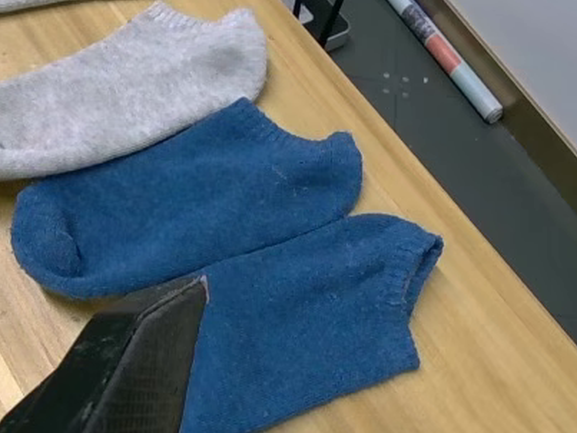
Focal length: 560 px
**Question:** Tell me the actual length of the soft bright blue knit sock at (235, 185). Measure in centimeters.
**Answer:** 18.0 centimeters

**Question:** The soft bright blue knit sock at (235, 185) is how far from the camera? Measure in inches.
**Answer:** 11.8 inches

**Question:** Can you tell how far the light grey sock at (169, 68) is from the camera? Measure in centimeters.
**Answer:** 33.2 centimeters

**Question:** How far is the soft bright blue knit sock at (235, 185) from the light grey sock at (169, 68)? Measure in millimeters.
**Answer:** 93 millimeters

